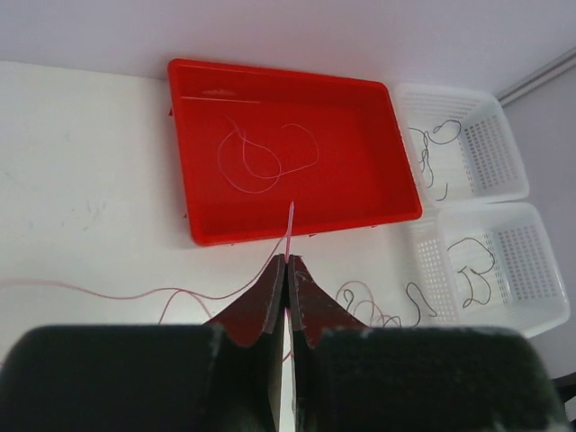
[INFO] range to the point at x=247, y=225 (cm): 58.9
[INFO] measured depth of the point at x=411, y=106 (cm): 78.1
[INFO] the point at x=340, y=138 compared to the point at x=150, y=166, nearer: point at x=150, y=166
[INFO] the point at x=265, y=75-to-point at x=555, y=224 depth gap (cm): 18.3
